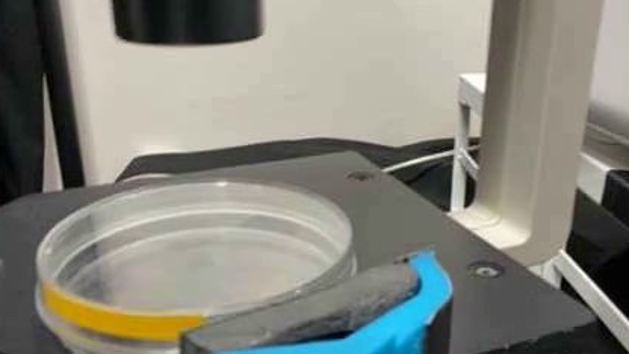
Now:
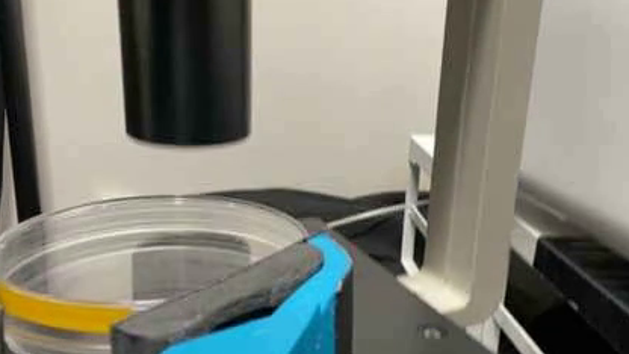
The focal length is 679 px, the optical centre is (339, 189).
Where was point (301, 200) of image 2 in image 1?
[346, 148]
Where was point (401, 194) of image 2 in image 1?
[450, 140]
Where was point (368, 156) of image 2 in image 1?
[415, 101]
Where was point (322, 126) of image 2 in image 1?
[367, 70]
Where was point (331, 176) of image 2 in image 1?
[377, 123]
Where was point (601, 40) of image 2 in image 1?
out of view
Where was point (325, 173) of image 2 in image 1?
[371, 120]
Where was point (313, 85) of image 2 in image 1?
[356, 26]
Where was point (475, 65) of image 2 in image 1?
out of view
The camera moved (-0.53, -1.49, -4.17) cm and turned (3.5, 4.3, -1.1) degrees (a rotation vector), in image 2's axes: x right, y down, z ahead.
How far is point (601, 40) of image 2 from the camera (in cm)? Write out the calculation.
Match in image 1: out of view, so can't triangulate
Depth by eye ≈ 40.0 cm
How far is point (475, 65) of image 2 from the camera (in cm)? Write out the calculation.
Match in image 1: out of view, so can't triangulate
Depth by eye ≈ 29.8 cm
